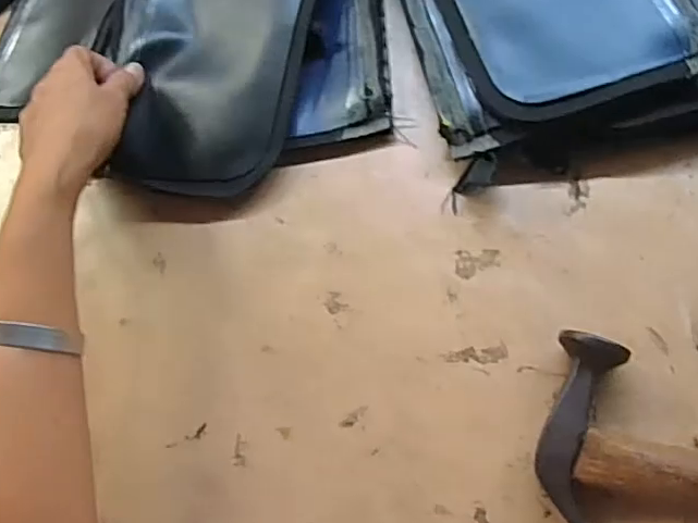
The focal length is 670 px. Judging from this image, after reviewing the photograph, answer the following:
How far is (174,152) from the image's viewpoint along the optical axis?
379 mm

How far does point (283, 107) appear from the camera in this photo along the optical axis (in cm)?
36.4

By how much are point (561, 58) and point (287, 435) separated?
9.23 inches

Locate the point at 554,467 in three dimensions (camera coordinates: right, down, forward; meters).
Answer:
(0.088, 0.088, 0.268)

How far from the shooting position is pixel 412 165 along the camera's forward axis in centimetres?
35.0

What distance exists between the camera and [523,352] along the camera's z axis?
12.09 inches

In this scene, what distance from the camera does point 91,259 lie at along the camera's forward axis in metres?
0.382

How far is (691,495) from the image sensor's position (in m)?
0.249

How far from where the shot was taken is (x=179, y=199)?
1.238 feet

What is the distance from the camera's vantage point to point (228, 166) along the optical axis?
36.8 cm

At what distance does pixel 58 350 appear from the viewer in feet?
0.921

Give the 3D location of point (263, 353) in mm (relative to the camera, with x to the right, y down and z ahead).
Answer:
(-44, 47, 340)

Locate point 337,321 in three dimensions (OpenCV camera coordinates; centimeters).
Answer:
(-0.6, 3.0, 33.6)
